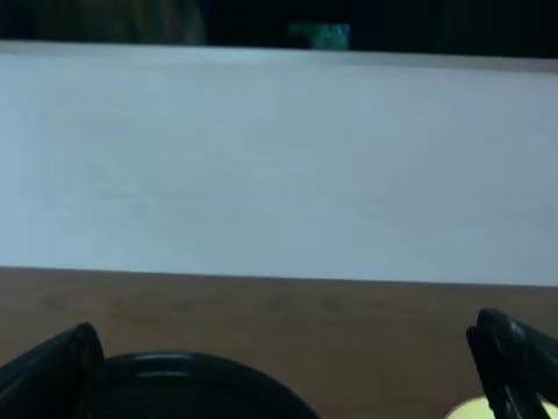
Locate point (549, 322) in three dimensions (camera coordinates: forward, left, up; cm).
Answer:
(56.9, -40.8, -17.1)

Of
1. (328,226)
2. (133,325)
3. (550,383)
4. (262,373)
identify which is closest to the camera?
(550,383)

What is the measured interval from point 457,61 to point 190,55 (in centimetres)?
40.6

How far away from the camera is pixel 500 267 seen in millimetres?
663

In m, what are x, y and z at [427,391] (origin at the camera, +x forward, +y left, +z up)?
(0.422, -0.166, -0.204)

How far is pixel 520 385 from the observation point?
80mm

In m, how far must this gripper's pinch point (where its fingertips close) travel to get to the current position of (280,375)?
0.375

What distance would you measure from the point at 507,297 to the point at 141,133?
66.4cm

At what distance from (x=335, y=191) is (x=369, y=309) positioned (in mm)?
192

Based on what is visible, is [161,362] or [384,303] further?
[384,303]

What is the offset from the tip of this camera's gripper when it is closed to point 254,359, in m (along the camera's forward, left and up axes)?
(0.365, 0.030, -0.148)

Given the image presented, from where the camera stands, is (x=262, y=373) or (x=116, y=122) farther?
(x=116, y=122)

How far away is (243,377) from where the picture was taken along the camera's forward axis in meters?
0.400

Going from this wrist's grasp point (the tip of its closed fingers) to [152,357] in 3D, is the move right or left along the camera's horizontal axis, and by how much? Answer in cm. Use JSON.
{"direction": "left", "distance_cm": 14.1}

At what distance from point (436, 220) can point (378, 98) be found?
22.7cm

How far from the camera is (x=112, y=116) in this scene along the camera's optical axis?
58.1 centimetres

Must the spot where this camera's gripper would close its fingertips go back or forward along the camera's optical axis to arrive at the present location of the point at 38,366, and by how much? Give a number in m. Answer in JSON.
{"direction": "back", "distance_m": 0.022}

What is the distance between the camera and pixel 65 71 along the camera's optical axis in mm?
560

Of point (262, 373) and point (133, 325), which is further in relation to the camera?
point (133, 325)

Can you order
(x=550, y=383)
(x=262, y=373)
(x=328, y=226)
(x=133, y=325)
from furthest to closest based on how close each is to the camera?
(x=328, y=226), (x=133, y=325), (x=262, y=373), (x=550, y=383)

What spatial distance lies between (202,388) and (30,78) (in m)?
0.515

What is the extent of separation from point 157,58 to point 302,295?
16.84 inches

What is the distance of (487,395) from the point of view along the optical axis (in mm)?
91

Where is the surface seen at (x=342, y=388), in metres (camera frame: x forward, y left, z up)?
(0.420, -0.070, -0.199)

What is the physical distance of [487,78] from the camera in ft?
1.864

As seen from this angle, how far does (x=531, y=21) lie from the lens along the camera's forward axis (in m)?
0.598

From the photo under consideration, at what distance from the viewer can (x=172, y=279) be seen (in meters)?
0.640
